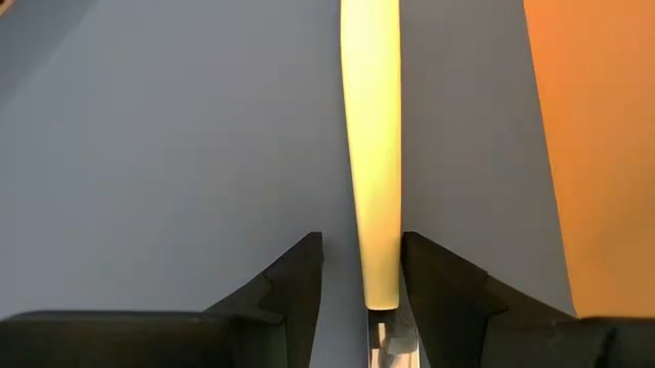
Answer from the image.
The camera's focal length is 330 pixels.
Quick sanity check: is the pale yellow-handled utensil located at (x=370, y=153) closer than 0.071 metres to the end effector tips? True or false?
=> True.
